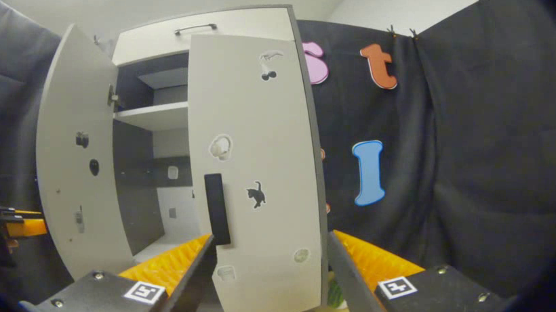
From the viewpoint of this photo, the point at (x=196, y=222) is seven hundred forty-one millimetres away.
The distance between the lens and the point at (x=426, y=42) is eight hundred eighty-two millimetres.
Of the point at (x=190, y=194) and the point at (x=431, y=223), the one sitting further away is the point at (x=431, y=223).
